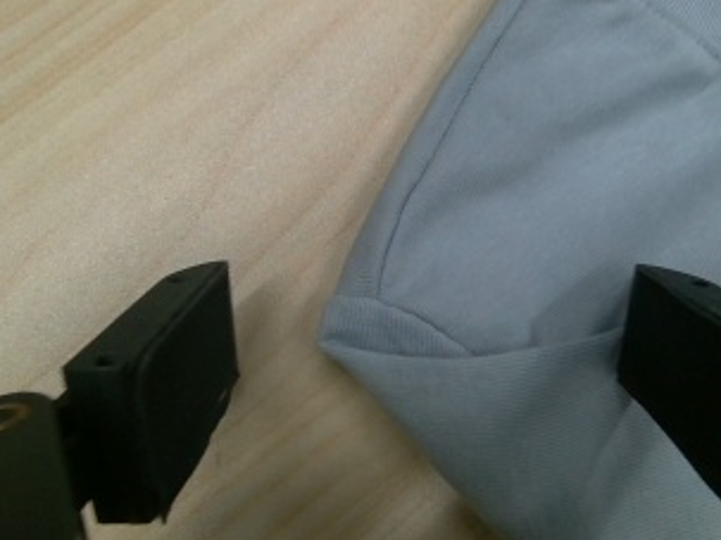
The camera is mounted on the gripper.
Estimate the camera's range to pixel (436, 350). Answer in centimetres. 9.1 cm.
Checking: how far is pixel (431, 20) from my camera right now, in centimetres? 11.8 cm.
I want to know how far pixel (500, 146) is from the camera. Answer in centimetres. 11.4 cm.
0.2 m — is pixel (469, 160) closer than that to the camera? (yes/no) Yes.
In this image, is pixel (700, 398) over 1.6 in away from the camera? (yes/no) Yes.
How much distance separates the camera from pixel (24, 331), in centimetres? 10.9 cm.
